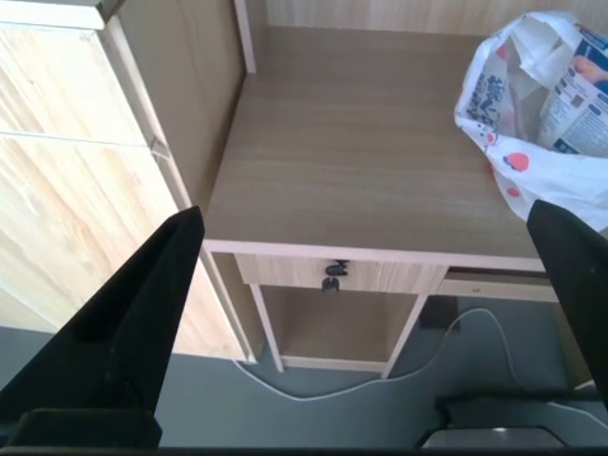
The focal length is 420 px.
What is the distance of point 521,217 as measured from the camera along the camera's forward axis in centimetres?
50.9

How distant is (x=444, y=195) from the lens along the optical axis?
54.7 cm

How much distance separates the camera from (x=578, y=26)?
515mm

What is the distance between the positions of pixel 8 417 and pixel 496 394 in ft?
3.935

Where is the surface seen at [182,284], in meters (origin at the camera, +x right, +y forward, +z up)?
(-0.034, 0.118, -0.016)

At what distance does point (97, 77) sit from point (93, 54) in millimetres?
24

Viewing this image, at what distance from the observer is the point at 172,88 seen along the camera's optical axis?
0.466 metres

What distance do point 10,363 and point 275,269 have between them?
98.5 centimetres

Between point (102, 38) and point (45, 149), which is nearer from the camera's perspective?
point (102, 38)

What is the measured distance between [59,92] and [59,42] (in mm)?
59

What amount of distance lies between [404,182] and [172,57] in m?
0.318

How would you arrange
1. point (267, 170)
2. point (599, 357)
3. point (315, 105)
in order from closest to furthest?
point (599, 357), point (267, 170), point (315, 105)

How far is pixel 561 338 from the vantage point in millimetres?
1121

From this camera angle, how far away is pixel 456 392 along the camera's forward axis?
3.494 ft

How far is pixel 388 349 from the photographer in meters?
0.991

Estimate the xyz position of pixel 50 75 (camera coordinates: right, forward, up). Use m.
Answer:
(-0.227, 0.386, 0.136)

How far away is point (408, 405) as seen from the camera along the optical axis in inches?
41.32

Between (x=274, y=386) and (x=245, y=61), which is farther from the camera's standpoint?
(x=274, y=386)

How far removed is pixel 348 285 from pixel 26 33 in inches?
18.06

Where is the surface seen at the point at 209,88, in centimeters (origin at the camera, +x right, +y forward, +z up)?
(-12.6, 56.9, 18.6)

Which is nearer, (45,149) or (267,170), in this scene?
(45,149)

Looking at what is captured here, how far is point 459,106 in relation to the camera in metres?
0.534

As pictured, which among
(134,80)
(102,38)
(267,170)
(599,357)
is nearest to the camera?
(599,357)
